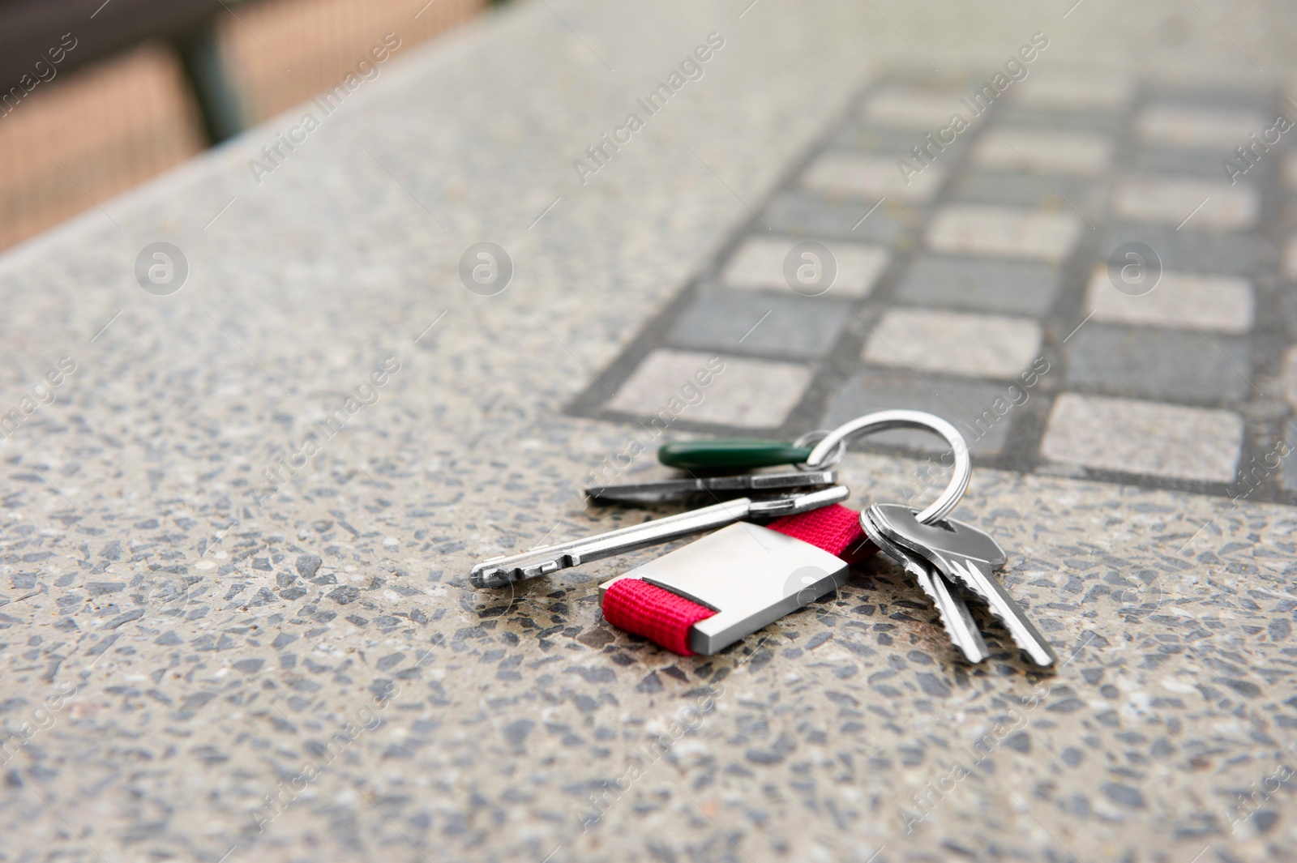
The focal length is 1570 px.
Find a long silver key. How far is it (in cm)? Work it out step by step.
Pixel: (645, 536)
Edges: (468, 577), (847, 489)
Size in pixels = √((847 - 468)² + (577 - 489)²) = 389 px
True size ≈ 7.4 cm
Distance from the camera = focal length × true size / size in pixels = 1570 × 7.4 / 389 = 29.9 cm
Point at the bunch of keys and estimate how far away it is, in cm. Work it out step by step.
Pixel: (791, 561)
Edges: (470, 577), (999, 546)
Size in pixels = √((999 - 470)² + (577 - 546)²) = 530 px
True size ≈ 9.8 cm
Distance from the camera = focal length × true size / size in pixels = 1570 × 9.8 / 530 = 29.0 cm
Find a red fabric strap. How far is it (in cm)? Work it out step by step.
Pixel: (684, 613)
Edges: (616, 626), (858, 523)
Size in pixels = √((858 - 616)² + (626 - 523)²) = 263 px
True size ≈ 4.8 cm
Distance from the camera = focal length × true size / size in pixels = 1570 × 4.8 / 263 = 28.7 cm
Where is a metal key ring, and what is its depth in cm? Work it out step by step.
Pixel: (907, 423)
Edges: (840, 425), (972, 476)
Size in pixels = √((972 - 840)² + (476 - 425)²) = 142 px
True size ≈ 2.8 cm
Distance from the camera = focal length × true size / size in pixels = 1570 × 2.8 / 142 = 31.0 cm
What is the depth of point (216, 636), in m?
0.29
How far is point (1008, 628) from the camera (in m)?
0.28
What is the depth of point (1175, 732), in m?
0.27
